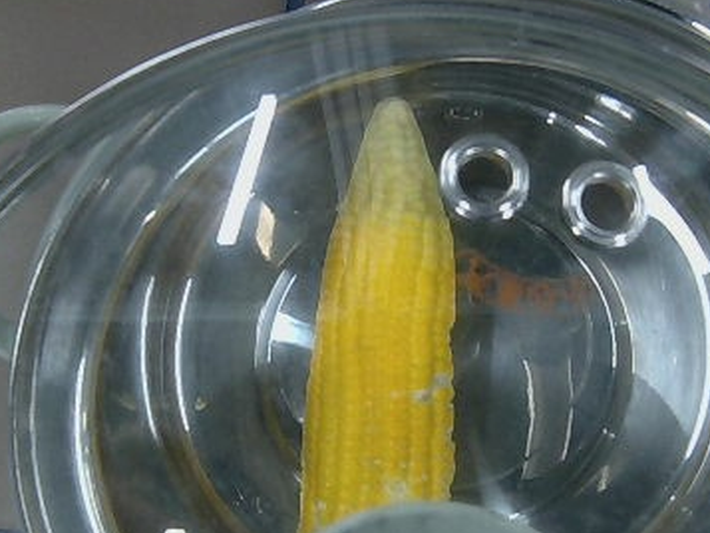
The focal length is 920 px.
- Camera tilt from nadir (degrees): 9 deg
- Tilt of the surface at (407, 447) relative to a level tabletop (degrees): 10 deg
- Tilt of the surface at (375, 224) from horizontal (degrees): 33 deg
